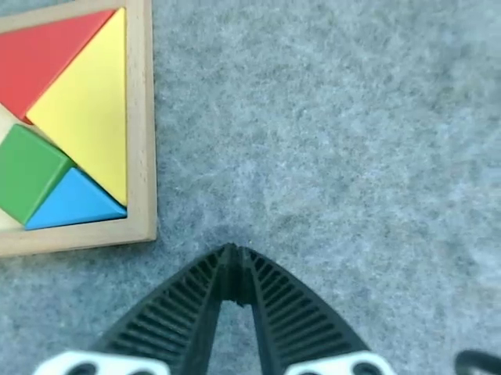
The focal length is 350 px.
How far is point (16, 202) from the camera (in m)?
0.15
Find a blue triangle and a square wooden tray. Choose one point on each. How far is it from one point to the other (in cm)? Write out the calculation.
Blue triangle: pixel (77, 201), depth ≈ 15.0 cm
Square wooden tray: pixel (138, 228), depth ≈ 14.4 cm
Difference across the image ≈ 3.0 cm
Depth difference = 15.0 − 14.4 = 0.6 cm
Distance = √(difference across the image² + depth difference²) = √(3.0² + 0.6²) = 3.1 cm
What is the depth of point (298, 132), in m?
0.15
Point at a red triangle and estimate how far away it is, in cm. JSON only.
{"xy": [35, 54], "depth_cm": 16.9}
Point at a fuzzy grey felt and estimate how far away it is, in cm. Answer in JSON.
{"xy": [329, 136], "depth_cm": 14.9}
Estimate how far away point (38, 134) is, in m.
0.16
